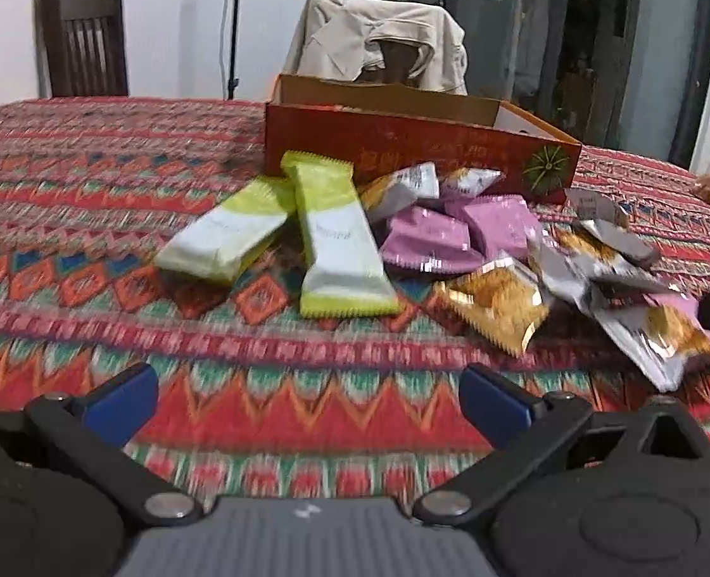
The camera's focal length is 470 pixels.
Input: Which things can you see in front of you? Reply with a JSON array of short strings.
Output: ["green and white wrapped bars", "purple packets", "gold packets", "silver packets", "open cardboard box", "patterned tablecloth", "chair with a beige cloth on it", "gripper jaws"]
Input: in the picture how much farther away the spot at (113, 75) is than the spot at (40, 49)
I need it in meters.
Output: 0.313 meters
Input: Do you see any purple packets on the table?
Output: Yes, there are purple packets among the pile on the table.
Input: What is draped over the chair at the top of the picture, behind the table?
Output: It is a light beige piece of cloth that looks like a garment.
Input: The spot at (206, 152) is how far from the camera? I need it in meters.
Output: 0.465 meters
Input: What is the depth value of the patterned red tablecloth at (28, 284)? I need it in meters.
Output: 0.232 meters
